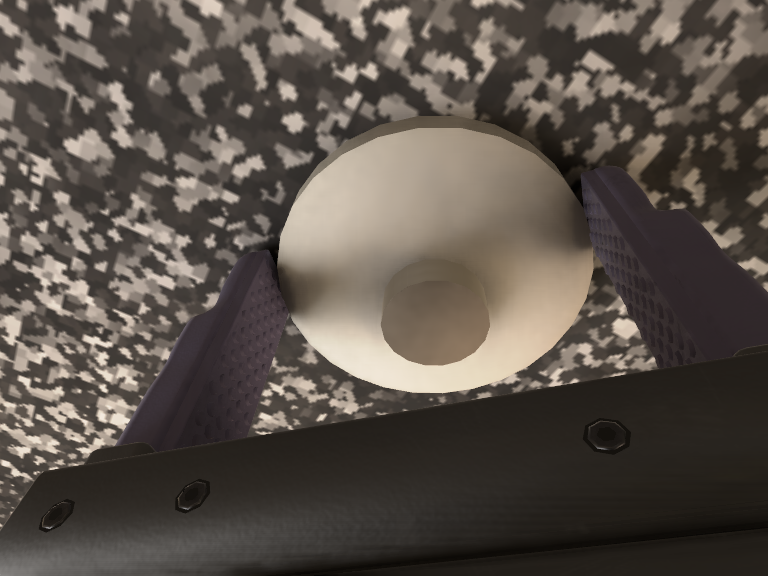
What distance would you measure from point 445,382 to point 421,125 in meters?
0.08

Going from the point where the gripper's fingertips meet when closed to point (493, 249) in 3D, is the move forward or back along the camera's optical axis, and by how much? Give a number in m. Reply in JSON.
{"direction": "back", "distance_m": 0.018}

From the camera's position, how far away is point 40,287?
171 millimetres

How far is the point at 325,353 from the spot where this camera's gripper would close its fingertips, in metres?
0.05

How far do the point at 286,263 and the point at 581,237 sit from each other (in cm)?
8.0

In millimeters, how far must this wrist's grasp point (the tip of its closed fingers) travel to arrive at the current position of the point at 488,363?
42

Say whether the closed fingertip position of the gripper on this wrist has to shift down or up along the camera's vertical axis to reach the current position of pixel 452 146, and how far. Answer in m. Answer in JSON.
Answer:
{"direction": "up", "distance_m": 0.021}

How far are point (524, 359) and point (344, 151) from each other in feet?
0.27

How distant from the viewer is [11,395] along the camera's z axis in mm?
201

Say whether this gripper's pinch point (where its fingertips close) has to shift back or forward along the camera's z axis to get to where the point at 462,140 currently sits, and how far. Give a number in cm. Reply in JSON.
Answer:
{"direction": "back", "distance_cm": 2.6}

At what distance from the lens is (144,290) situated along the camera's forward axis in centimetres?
17.0

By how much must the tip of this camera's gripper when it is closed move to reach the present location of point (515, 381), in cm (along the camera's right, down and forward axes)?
(3.5, 4.6, 3.4)

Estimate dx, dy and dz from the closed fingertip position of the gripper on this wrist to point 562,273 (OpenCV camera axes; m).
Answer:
(0.036, 0.009, -0.012)

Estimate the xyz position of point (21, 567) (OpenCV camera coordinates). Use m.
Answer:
(-0.045, 0.035, 0.065)

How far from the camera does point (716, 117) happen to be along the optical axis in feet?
0.43

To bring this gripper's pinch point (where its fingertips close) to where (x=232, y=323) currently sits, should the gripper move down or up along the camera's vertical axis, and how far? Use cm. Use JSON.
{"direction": "down", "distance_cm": 2.2}

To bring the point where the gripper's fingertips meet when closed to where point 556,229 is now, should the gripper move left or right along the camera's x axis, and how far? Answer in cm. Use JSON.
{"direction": "right", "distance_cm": 3.3}

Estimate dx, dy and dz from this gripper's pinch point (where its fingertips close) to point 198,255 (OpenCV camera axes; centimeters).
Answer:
(-6.9, 0.3, 1.0)

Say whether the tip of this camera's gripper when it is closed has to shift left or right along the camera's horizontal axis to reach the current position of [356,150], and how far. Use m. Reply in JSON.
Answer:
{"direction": "left", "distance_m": 0.018}

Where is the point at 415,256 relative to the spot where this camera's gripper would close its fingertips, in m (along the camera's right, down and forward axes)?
(-0.003, 0.005, -0.017)
